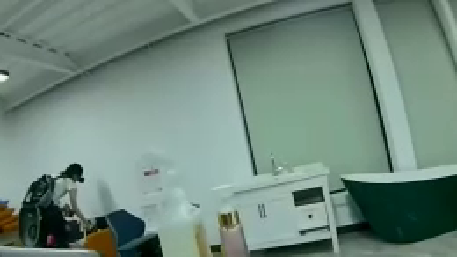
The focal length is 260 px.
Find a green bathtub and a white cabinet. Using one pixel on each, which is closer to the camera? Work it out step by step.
Green bathtub: at (452, 199), depth ≈ 190.7 cm
White cabinet: at (282, 210), depth ≈ 239.6 cm
Compare the depths: 190.7 < 239.6
Answer: green bathtub
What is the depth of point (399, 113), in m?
2.582
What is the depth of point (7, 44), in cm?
225.5
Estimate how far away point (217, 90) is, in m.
3.041
